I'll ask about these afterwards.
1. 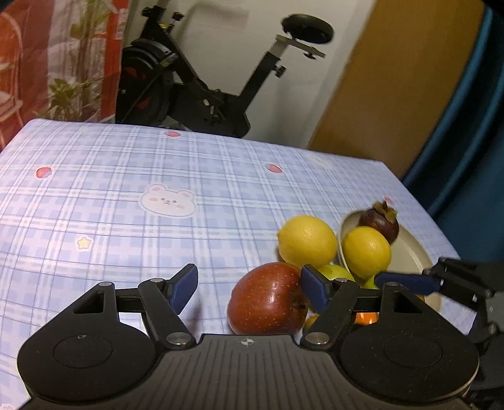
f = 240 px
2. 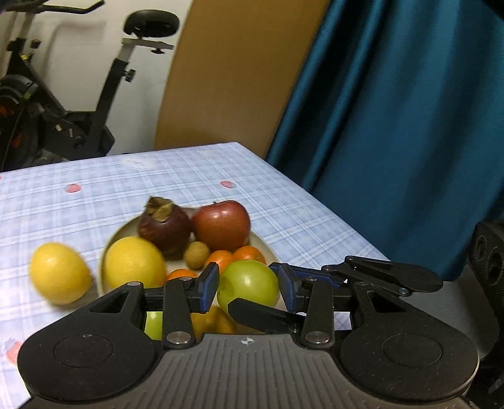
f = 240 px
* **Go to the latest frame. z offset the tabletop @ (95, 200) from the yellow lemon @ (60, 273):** 5 inches
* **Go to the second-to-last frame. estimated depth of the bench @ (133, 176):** 11 inches
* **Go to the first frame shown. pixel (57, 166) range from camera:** 9 inches
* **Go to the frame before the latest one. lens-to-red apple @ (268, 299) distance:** 6 inches
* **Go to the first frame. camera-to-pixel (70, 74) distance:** 22 inches
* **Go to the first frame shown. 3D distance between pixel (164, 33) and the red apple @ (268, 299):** 44 inches
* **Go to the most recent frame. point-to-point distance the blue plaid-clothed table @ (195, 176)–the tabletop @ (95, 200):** 7 inches
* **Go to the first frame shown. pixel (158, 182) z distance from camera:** 11 inches
